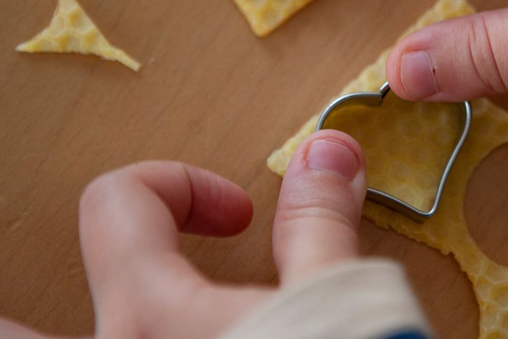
Operator: Give the depth of the metal heart-shaped cookie cutter relative to the camera. (Unit: centimeters) Number only.
Robot: 18.3
Operator: Please determine how far apart the metal heart-shaped cookie cutter at (379, 193) and the surface at (162, 227) are. (Unit: centimeters) Number only.
Robot: 4.6
Operator: Given the surface at (162, 227) and the surface at (404, 247), return the one closer to the camera.
Robot: surface at (162, 227)
